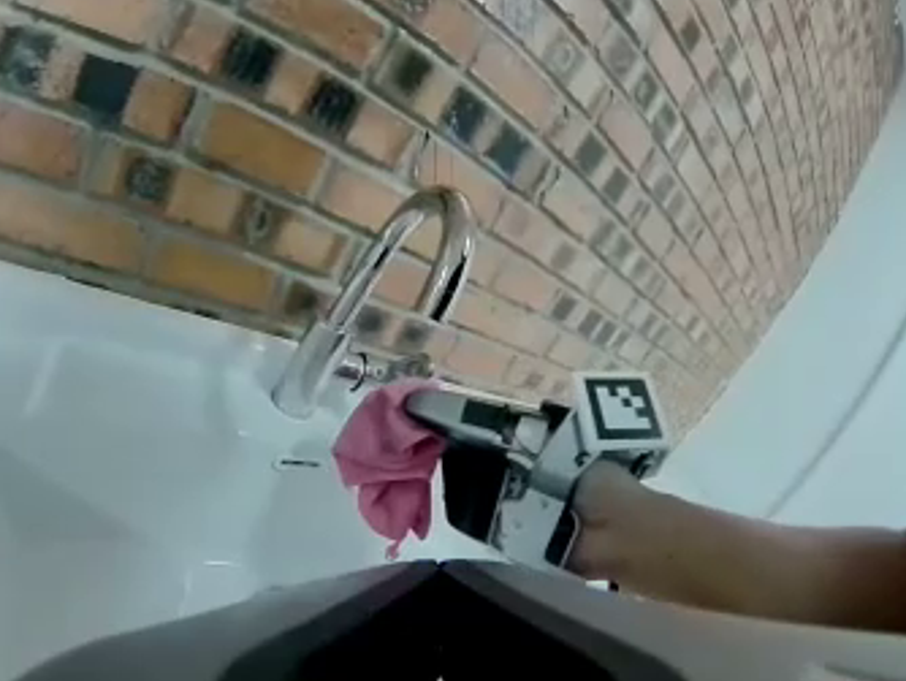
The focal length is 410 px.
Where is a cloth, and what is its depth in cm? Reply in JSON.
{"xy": [386, 454], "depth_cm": 30.3}
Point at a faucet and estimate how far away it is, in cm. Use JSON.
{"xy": [313, 364], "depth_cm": 37.9}
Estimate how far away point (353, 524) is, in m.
0.395
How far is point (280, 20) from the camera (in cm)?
26.7
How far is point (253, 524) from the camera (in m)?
0.335
